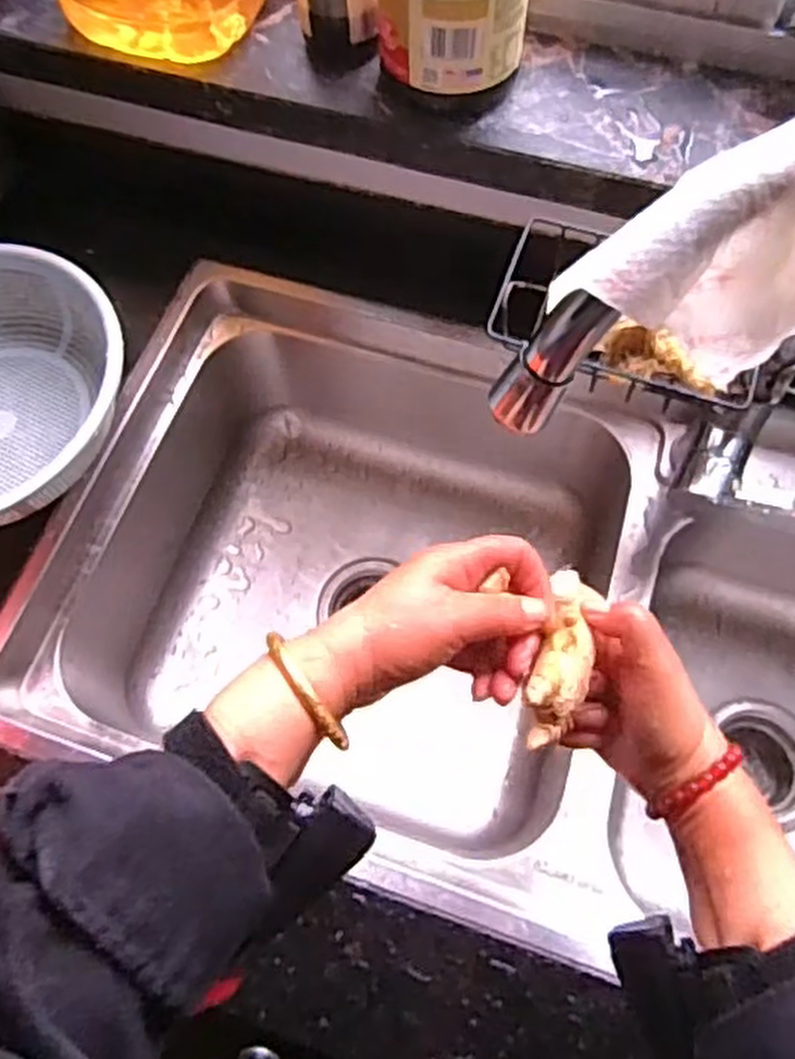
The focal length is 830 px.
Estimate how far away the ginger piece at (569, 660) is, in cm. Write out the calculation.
Edges: (577, 573), (534, 749)
Real span ≈ 8.9 cm
Apparent span = √((577 − 534)² + (749 − 573)²) = 181 px
Distance = focal length × real span / apparent span = 830 × 8.9 / 181 = 40.8 cm
